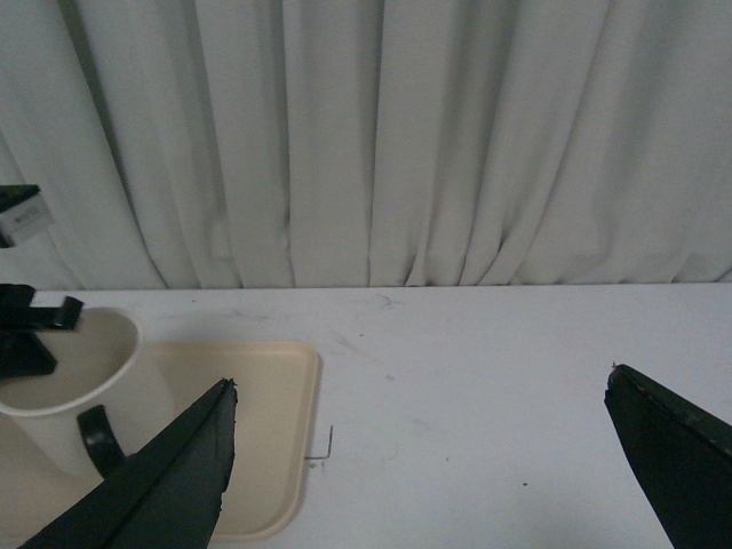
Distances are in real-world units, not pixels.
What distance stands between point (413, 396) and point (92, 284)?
1.512 ft

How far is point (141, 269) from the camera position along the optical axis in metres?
0.596

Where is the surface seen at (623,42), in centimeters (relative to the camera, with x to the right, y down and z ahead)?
(24.9, -22.9, 43.6)

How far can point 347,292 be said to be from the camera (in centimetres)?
61.4

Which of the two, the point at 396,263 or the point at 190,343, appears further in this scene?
the point at 396,263

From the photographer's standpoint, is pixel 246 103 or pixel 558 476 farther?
pixel 246 103

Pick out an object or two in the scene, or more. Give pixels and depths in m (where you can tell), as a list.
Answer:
- plate (270, 435): 0.410 m
- mug (79, 388)

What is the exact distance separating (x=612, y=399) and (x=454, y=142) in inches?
17.27

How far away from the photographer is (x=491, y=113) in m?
0.482

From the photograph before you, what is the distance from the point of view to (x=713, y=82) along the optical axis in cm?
45.3

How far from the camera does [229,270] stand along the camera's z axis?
602 mm

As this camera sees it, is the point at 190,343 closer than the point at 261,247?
Yes

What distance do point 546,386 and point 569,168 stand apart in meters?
0.242

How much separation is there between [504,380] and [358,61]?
1.167ft

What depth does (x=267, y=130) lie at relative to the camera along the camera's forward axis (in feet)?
1.559

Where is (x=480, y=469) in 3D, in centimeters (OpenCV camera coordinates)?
(9.6, 16.0, 38.2)

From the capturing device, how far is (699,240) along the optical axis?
1.877ft

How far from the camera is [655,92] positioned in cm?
46.6
